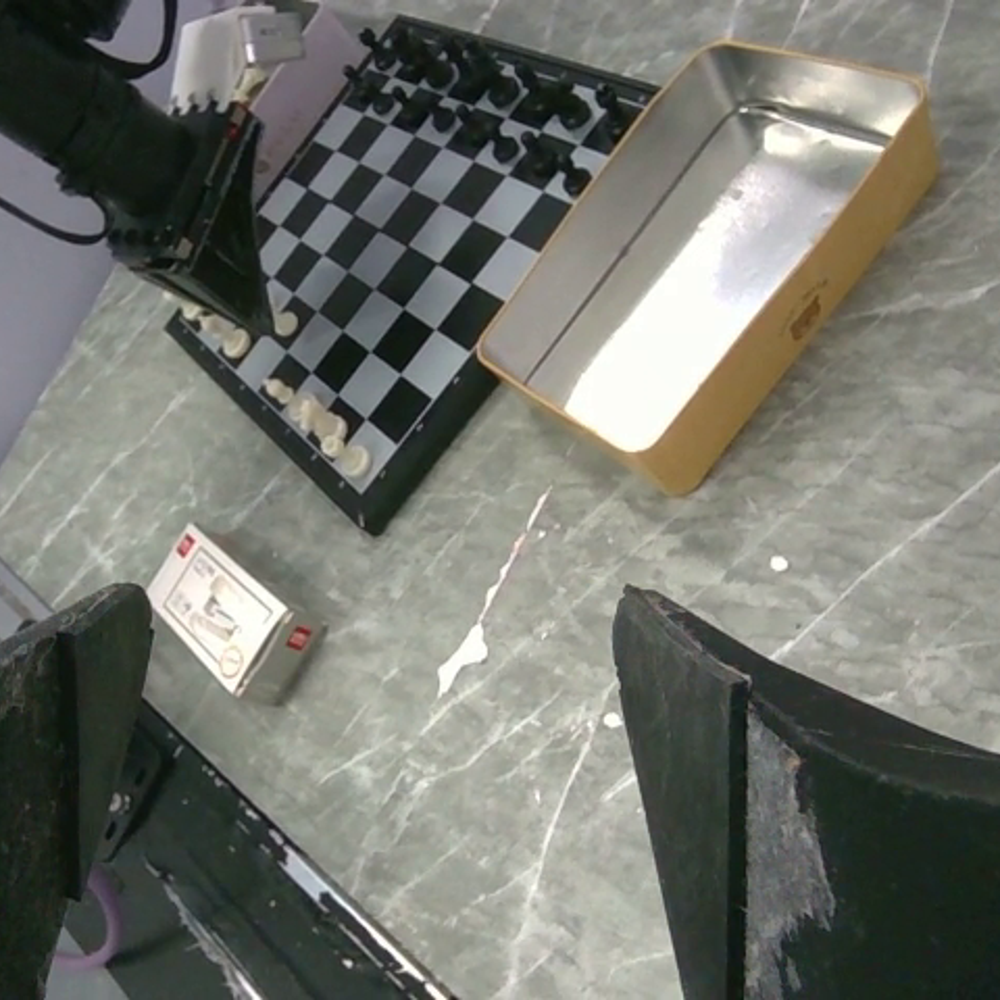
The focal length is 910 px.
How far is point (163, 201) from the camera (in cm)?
47.2
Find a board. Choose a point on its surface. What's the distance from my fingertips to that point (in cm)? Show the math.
Where the fingertips would meet: pixel (379, 609), depth ≈ 14.9 cm
Board: pixel (407, 223), depth ≈ 55.1 cm
Ahead = object depth − fingertip depth = 55.1 − 14.9 = 40.2 cm
Right of the fingertips ≈ 0.2 cm
Down from the fingertips ≈ -18.4 cm
Distance = √(ahead² + right² + down²) = √(40.2² + 0.2² + (-18.4)²) = 44.2 cm
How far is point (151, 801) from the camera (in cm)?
51.8
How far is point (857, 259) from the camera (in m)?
0.379
